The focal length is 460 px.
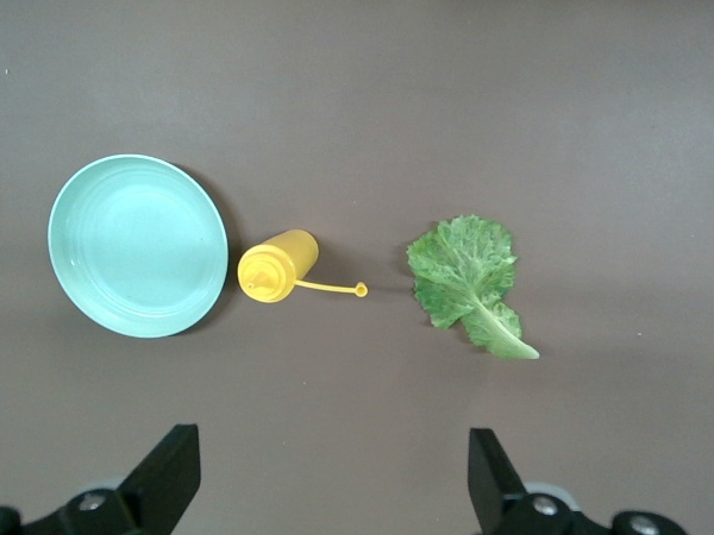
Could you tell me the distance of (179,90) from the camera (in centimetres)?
48.9

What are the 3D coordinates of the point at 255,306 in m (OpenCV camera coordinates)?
(-0.115, 0.044, 0.527)

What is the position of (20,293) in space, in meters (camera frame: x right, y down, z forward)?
(-0.395, 0.030, 0.546)

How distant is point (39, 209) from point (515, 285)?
540mm

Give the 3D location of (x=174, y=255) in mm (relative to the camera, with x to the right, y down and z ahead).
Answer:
(-204, -14, 518)

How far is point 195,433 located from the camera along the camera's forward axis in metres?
0.155

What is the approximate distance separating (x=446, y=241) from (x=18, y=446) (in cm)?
58.8

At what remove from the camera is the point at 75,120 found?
50.4cm

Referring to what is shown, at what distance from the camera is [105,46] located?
487mm

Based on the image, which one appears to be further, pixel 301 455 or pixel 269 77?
pixel 301 455

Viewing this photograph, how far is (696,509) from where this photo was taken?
53.1cm

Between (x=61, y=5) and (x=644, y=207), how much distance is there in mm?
643

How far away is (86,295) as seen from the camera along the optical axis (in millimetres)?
518

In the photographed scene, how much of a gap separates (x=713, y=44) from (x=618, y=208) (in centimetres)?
17.7

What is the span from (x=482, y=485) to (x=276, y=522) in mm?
539

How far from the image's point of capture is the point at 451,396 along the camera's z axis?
1.734ft

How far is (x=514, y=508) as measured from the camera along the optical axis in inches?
4.11

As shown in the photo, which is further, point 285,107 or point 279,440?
point 279,440

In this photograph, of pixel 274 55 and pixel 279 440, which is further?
pixel 279 440

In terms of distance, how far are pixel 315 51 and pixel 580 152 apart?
0.291m

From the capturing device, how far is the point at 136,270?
52.4cm
